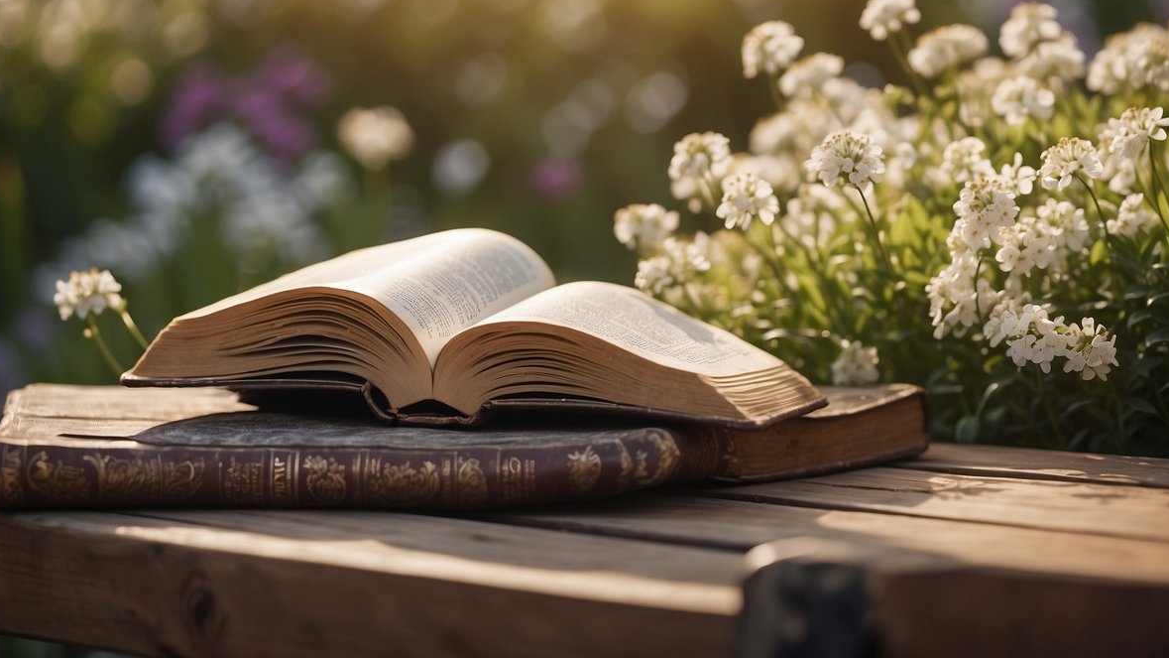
Operator: Can you tell how far the open book at pixel (471, 340) is from the camera?
Robot: 54.9 centimetres
Operator: Estimate how far from the lens the book spine at pixel (341, 475) is.
Robot: 52.0 centimetres
Operator: the camera and the spot at pixel (773, 302) less than 38 centimetres apart?
Robot: no
Operator: Depth estimate for the spot at pixel (214, 474), please.
Robot: 52.3 centimetres
Operator: More than 30 centimetres between the camera and the spot at pixel (859, 349)?
Robot: yes
Operator: From where this photo was taken, how far away is the spot at pixel (175, 356)?
Robot: 57.3 centimetres
Operator: what's the real distance the book spine at pixel (341, 475) to the open book at pixel (471, 340)
Robot: 5.9 centimetres
